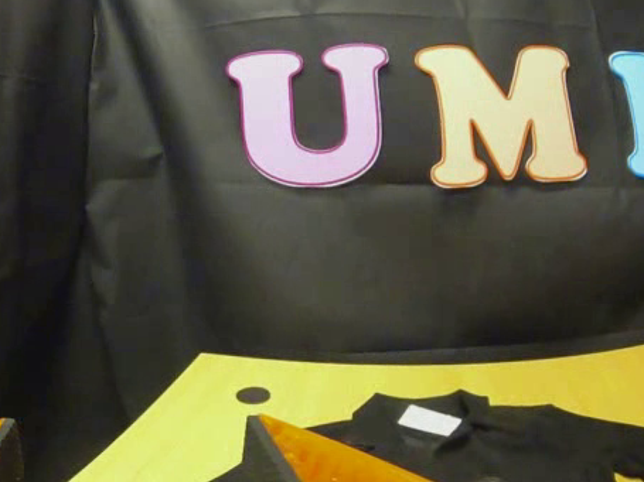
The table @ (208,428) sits 511 millimetres from the camera.
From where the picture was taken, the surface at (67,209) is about 805 millimetres away.
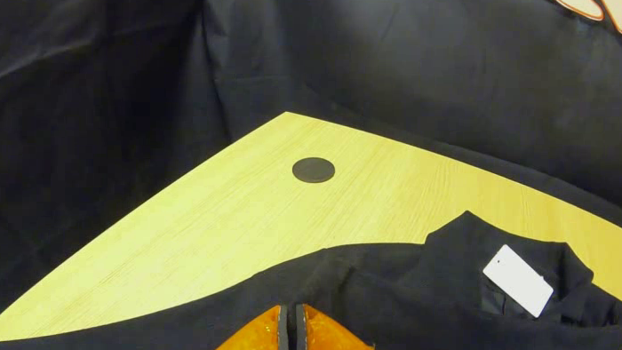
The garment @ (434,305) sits 185 millimetres from the camera.
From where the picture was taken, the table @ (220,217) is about 263 millimetres away.
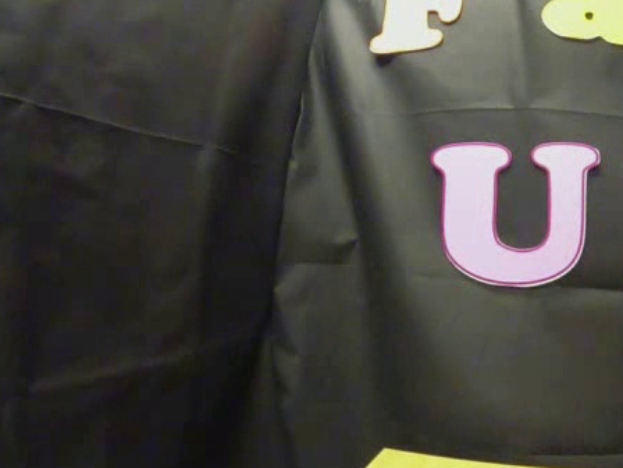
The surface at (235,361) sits 809 millimetres from the camera.
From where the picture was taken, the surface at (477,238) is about 760 millimetres away.
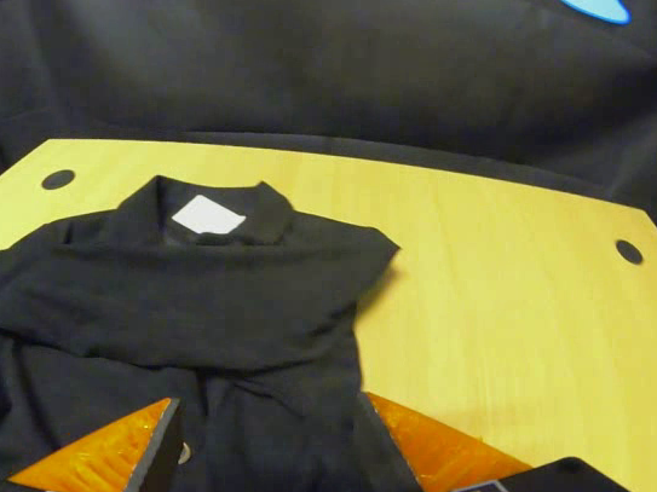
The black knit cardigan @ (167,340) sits 258 millimetres from the camera.
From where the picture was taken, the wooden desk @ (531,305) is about 364 millimetres away.
